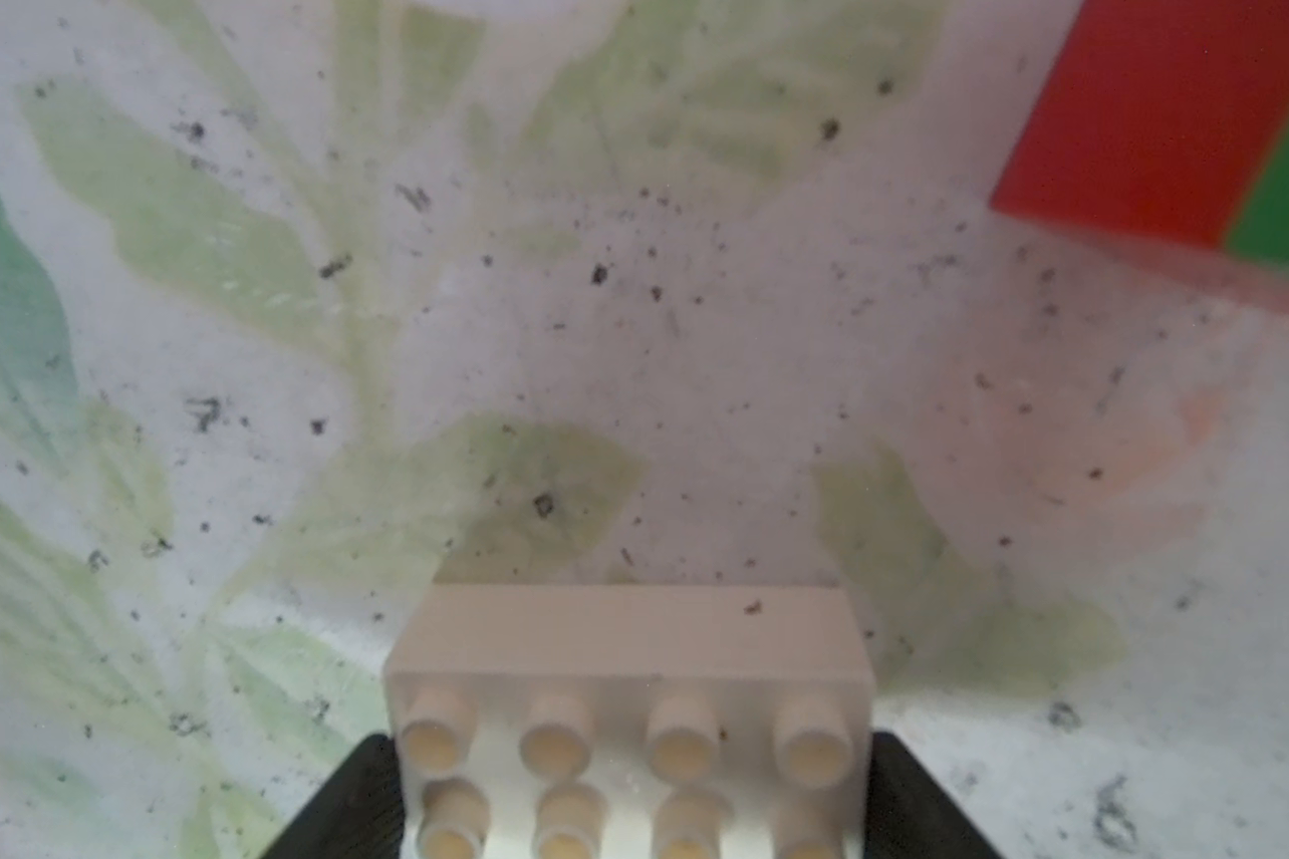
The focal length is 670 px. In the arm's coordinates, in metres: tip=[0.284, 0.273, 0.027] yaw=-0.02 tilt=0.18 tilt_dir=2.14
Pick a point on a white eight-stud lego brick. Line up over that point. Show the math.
White eight-stud lego brick: pixel (629, 750)
Spot straight below the gripper: (634, 762)
Error right in the image ≈ 0.000 m
Error up in the image ≈ 0.007 m
Image right, in the arm's axes = (cos(yaw), sin(yaw)) = (cos(-0.02), sin(-0.02)) = (1.000, -0.020)
Image up, in the arm's axes = (-sin(yaw), cos(yaw)) = (0.020, 1.000)
Move = error right · image right + error up · image up = 0.000 · (1.000, -0.020) + 0.007 · (0.020, 1.000) = (0.000, 0.007) m
Goal = tip + move = (0.284, 0.273) + (0.000, 0.007) = (0.284, 0.280) m
Distance to move = √(0.000² + 0.007²) = 0.007 m
Lined up before moving (within 0.02 m)? 0.007 < 0.02, so yes
